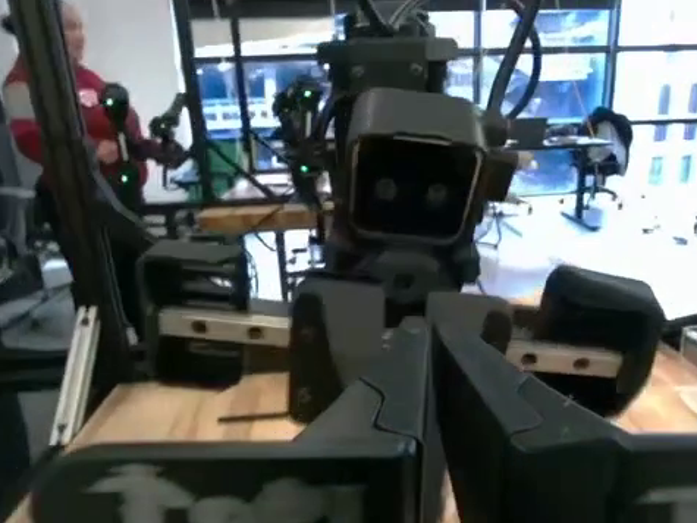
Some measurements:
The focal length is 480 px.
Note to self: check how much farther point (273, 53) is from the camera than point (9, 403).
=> around 3.256 m
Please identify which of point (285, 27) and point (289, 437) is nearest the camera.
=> point (289, 437)
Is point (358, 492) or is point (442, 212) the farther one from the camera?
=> point (442, 212)
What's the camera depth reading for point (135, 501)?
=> around 0.036 m
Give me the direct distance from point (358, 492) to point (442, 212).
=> around 0.146 m
